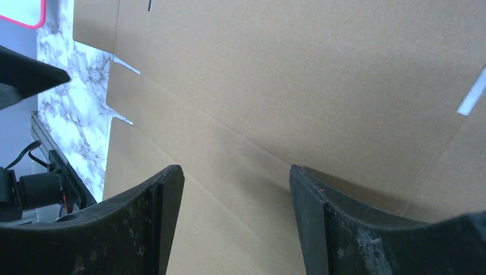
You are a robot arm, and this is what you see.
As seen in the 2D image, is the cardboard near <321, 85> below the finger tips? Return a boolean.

false

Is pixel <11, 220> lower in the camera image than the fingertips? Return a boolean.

true

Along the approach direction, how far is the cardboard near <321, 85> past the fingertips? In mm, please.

roughly 30 millimeters

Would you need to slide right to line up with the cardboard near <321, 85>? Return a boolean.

true

